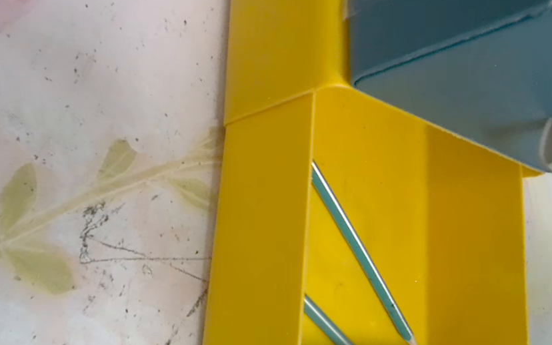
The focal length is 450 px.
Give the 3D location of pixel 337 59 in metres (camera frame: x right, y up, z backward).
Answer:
(0.022, 0.041, -0.181)

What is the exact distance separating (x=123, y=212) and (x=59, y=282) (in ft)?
0.126

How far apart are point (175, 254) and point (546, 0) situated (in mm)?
156

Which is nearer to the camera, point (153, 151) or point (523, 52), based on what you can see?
point (523, 52)

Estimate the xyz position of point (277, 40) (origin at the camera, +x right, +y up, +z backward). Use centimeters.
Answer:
(-0.2, 5.6, -20.6)

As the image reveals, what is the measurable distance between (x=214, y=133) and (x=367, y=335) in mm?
148

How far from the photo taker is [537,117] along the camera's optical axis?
209mm

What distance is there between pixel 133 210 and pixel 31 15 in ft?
0.289

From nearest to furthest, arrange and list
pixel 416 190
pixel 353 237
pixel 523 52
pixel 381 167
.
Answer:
pixel 523 52
pixel 353 237
pixel 381 167
pixel 416 190

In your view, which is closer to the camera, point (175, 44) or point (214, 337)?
point (214, 337)

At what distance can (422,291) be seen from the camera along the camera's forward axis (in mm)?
330

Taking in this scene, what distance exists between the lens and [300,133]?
0.187m

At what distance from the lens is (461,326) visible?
31.3 centimetres

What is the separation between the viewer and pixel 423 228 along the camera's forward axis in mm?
340

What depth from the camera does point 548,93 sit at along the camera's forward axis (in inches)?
7.33

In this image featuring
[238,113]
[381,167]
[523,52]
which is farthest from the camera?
[381,167]

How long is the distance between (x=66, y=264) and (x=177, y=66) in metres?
0.104

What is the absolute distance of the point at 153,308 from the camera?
0.630 ft

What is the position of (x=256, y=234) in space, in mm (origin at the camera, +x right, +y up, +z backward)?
(-10, -24, -193)

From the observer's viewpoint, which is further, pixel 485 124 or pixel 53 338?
pixel 485 124

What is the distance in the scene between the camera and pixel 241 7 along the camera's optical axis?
0.759 feet

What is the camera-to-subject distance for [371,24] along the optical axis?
0.174 m

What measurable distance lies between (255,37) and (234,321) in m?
0.123
